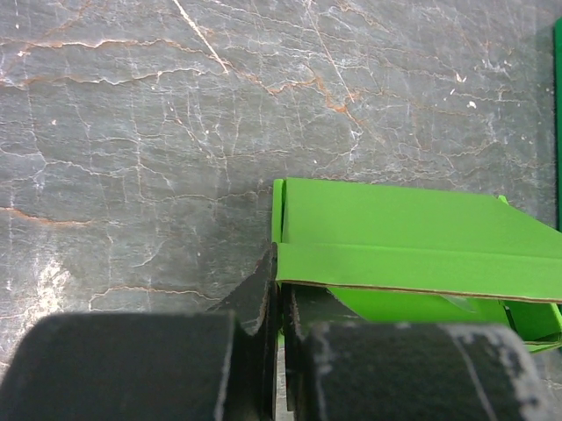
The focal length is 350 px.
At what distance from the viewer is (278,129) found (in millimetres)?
213

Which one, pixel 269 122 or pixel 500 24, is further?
pixel 500 24

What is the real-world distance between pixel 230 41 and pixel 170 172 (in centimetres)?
9.3

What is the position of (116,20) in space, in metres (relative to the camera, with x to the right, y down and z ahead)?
(-0.093, -0.105, 0.187)

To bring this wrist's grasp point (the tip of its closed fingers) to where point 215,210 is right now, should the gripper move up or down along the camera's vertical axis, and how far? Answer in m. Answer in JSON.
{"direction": "up", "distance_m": 0.020}

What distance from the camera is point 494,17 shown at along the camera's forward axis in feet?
1.072

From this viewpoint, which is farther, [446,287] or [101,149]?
[101,149]

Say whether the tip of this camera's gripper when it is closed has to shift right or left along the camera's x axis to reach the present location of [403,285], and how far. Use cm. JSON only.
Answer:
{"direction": "right", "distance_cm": 3.5}

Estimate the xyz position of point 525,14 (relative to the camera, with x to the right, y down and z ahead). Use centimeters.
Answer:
(24.4, -20.1, 34.9)

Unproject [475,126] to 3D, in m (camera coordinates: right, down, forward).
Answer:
(0.158, -0.071, 0.286)

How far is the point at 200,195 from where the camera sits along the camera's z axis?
0.187 meters

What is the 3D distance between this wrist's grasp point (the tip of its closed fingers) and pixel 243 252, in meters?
0.047

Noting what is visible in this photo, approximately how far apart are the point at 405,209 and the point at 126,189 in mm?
136

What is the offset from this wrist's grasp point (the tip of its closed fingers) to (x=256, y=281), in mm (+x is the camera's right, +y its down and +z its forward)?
(-7, 2, -45)

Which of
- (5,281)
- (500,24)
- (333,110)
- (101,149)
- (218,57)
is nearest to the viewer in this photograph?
(5,281)

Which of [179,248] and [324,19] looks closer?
[179,248]

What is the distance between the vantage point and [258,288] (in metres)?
0.098

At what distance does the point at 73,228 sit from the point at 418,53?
27.3cm

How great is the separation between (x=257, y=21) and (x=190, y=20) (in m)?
0.043

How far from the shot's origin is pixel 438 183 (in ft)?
0.844

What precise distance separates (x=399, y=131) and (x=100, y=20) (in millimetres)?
201

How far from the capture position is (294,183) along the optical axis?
0.596ft

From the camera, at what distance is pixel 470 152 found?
0.278m

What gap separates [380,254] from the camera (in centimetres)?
10.9

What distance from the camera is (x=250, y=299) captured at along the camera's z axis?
90 mm

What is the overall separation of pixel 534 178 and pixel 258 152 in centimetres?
25.8

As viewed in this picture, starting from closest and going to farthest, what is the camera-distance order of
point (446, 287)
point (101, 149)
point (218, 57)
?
point (446, 287) → point (101, 149) → point (218, 57)
